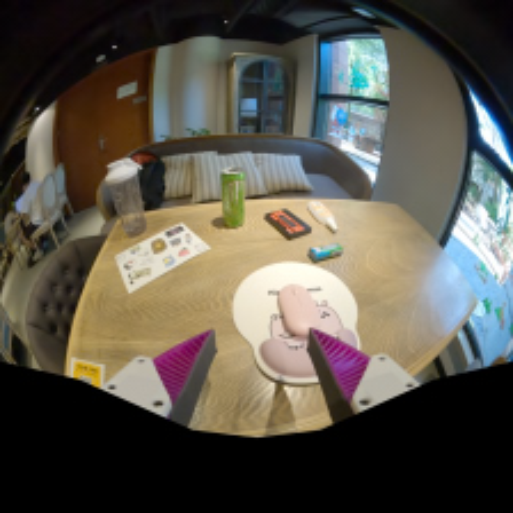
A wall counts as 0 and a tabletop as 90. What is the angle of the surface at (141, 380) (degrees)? 51
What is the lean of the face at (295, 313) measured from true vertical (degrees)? 89
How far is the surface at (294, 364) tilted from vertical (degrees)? 76
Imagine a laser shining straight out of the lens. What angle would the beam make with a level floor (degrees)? 42
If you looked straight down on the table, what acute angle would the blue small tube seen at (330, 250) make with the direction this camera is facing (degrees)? 74
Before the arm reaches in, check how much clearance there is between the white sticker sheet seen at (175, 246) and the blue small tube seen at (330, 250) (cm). 23.1
